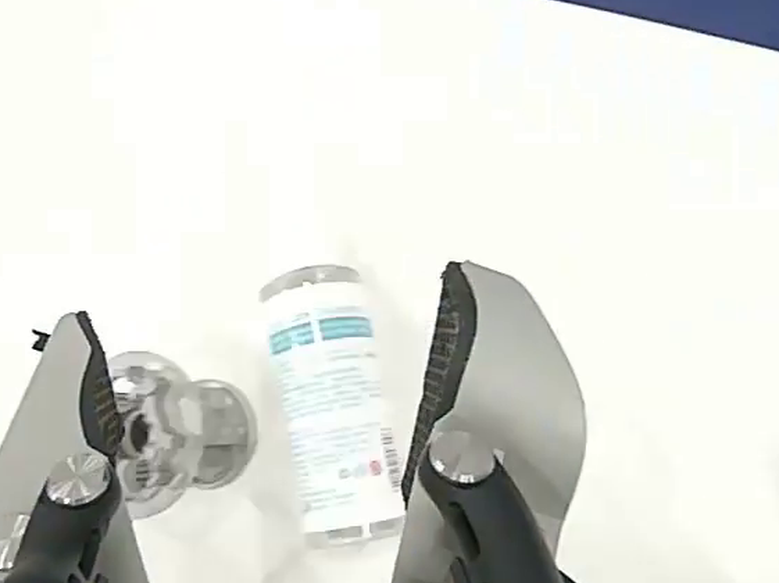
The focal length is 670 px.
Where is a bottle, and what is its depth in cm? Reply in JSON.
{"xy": [327, 422], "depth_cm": 21.8}
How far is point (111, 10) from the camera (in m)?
0.350
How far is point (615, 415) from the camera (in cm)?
21.9
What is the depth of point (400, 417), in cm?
24.8
